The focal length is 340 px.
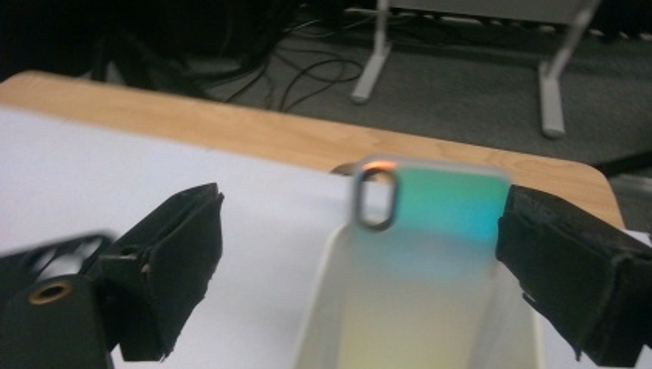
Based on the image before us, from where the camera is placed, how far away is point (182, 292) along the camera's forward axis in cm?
7.4

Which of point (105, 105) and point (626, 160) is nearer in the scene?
point (105, 105)

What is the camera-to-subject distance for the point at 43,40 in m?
1.172

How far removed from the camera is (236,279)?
0.852 ft

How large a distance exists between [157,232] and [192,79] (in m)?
1.610

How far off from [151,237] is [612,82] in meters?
1.958

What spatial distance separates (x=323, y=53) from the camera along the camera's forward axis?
67.21 inches

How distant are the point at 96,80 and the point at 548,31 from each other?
2155 mm

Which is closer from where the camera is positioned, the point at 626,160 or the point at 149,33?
the point at 626,160

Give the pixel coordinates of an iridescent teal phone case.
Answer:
(439, 254)

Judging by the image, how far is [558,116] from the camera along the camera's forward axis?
1281 millimetres

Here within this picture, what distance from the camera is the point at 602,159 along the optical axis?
3.918 feet

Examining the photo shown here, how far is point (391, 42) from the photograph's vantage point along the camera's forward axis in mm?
1749

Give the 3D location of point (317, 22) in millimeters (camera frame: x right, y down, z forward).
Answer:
(-44, -933, 1925)

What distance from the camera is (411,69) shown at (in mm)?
1583

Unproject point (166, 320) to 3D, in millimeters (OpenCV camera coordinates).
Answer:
(-33, 28, 68)

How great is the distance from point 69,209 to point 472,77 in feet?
5.269

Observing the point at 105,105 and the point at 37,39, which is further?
the point at 37,39
